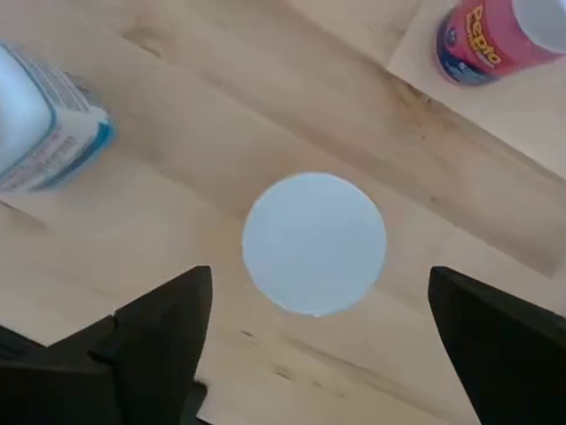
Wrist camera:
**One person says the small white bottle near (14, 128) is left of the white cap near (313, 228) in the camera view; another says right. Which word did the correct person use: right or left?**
left

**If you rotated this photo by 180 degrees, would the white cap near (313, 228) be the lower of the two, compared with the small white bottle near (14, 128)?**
no

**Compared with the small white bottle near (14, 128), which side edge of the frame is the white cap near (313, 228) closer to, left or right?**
right

